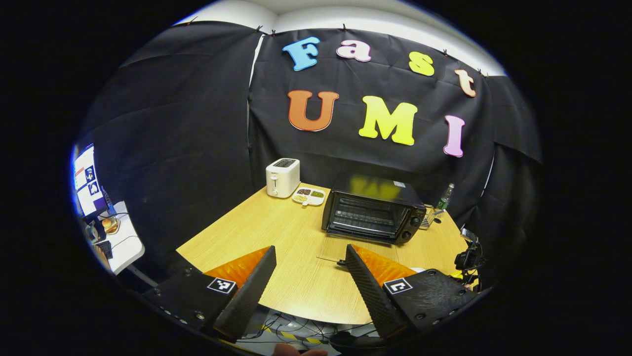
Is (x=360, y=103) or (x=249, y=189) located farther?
(x=249, y=189)

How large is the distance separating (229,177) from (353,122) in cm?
83.2

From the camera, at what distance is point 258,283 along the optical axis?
87 millimetres

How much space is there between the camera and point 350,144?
88.0cm

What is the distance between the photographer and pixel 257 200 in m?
0.697

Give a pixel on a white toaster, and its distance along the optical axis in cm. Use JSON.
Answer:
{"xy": [282, 177], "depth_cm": 69.2}

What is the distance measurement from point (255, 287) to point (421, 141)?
1.005 m

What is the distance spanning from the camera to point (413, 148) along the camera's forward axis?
2.551ft

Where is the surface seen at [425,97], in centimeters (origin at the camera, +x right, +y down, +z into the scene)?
(67.4, -58.4, 64.7)

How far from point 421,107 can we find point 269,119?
0.950 metres

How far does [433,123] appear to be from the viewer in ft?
2.251

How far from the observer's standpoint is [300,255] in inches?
16.81

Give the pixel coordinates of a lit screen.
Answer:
(88, 180)

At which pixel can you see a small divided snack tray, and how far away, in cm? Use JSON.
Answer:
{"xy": [308, 196], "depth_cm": 76.4}

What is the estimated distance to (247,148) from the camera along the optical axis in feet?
3.071

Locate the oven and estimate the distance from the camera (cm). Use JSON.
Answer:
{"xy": [373, 210], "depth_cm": 59.4}

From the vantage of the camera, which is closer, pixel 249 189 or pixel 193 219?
pixel 193 219

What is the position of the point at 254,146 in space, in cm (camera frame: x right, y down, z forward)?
(-41.1, -27.6, 98.1)

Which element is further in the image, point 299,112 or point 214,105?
point 299,112

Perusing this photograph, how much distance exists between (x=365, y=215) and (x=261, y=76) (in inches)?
42.67

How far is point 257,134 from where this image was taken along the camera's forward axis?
96.0 cm
